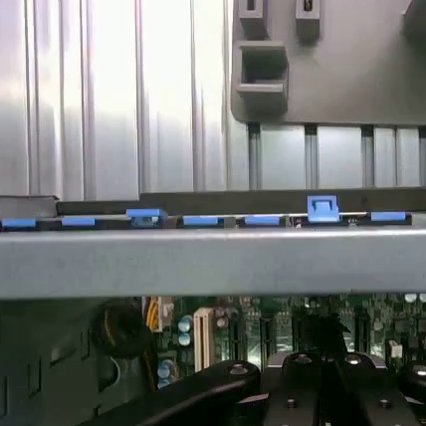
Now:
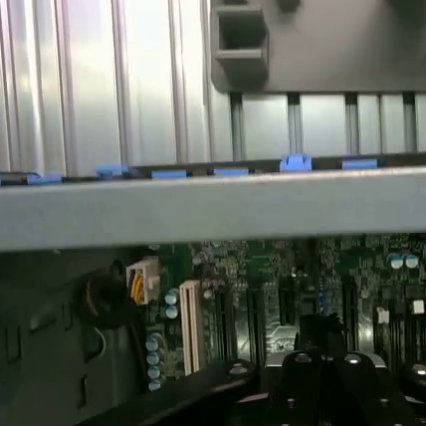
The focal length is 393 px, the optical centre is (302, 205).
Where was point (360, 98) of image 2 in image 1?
[377, 130]
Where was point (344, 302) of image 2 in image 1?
[357, 334]
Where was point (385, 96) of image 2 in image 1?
[401, 129]
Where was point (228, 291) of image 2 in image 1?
[241, 319]
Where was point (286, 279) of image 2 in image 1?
[299, 309]
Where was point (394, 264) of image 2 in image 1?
[408, 297]
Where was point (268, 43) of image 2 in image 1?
[288, 76]
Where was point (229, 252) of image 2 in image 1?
hidden
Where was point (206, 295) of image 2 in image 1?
[219, 323]
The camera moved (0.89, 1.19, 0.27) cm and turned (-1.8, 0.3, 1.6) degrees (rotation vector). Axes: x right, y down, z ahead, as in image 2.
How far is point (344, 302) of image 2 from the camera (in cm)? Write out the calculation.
In image 1: (357, 334)
Lens distortion: small
Corrected for the turn = (357, 334) rotated by (1.8, -0.3, -1.6) degrees = (358, 319)
Disparity in y = 319 - 302 = 17 px
Pixels from centre = 319 - 205 = 114 px
Depth = (focal length * move down - pixels from centre * move ahead) / disparity = (393 * 1.19 - 114 * 0.27) / 17 = (467.67 - 30.78) / 17 = 436.89 / 17 = 25.7 cm
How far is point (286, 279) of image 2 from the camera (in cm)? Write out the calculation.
In image 1: (299, 309)
Lens distortion: small
Corrected for the turn = (299, 309) rotated by (1.8, -0.3, -1.6) degrees = (300, 296)
Disparity in y = 296 - 279 = 17 px
Pixels from centre = 296 - 205 = 91 px
Depth = (focal length * move down - pixels from centre * move ahead) / disparity = (393 * 1.19 - 91 * 0.27) / 17 = (467.67 - 24.57) / 17 = 443.1 / 17 = 26.1 cm
